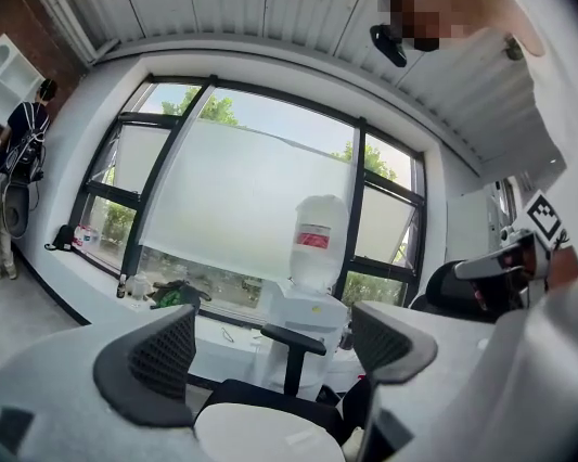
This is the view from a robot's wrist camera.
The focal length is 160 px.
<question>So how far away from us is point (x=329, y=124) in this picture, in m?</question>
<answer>1.550</answer>
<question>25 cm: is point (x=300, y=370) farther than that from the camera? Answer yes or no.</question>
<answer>Yes.</answer>
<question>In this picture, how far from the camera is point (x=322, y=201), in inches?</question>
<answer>29.9</answer>
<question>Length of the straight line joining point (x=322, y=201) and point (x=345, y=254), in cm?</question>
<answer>72.3</answer>
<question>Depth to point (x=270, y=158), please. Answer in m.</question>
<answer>1.382</answer>
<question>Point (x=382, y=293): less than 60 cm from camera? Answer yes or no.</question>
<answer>No.</answer>
